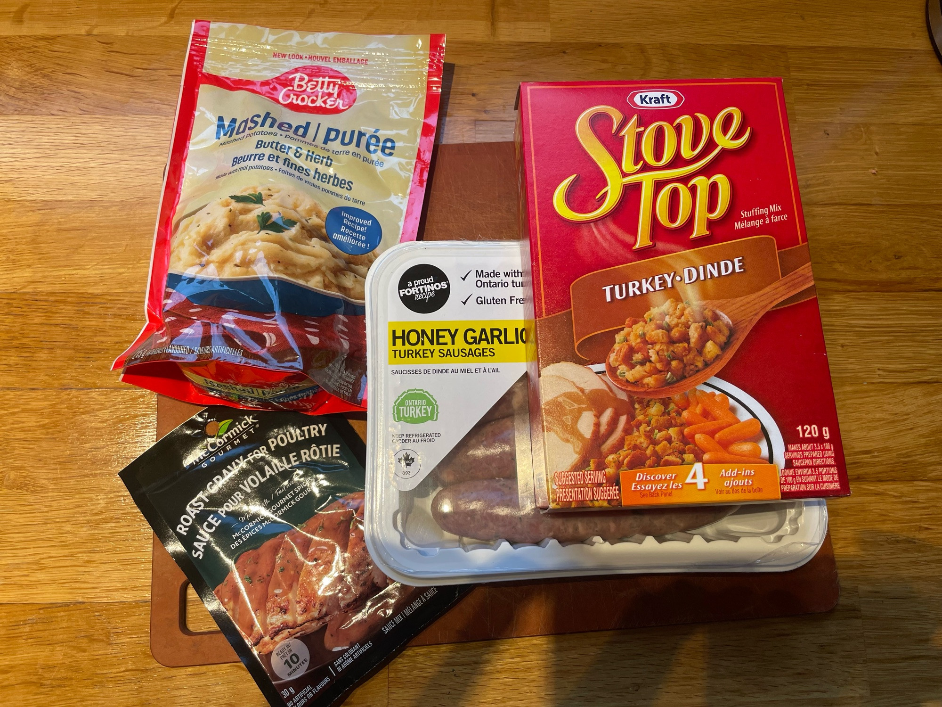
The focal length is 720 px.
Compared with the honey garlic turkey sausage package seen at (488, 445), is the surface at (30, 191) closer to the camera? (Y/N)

N.

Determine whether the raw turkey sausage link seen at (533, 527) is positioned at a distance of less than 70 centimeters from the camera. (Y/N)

Y.

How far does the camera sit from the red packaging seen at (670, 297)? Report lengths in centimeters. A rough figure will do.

31 centimeters.

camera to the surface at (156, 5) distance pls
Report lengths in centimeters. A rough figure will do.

44 centimeters.

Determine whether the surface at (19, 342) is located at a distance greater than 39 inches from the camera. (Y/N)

N.

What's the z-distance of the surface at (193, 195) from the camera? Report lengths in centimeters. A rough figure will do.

38 centimeters.

